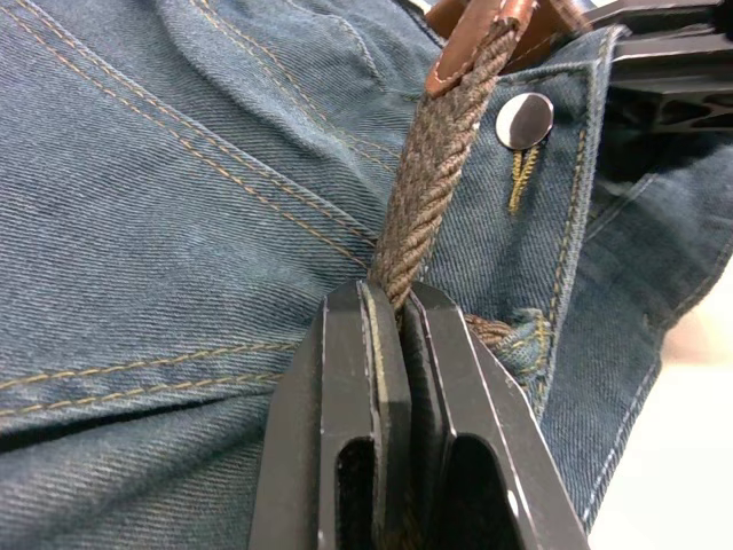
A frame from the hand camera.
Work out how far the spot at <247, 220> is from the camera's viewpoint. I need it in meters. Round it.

Maybe 0.12m.

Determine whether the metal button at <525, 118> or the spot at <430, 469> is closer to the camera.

I'd say the spot at <430, 469>.

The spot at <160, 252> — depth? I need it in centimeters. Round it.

Around 11cm.

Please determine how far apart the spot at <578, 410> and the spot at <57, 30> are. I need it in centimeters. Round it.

They're about 19cm apart.

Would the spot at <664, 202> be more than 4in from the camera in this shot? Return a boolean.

True

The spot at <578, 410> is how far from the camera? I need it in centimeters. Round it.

Around 11cm.

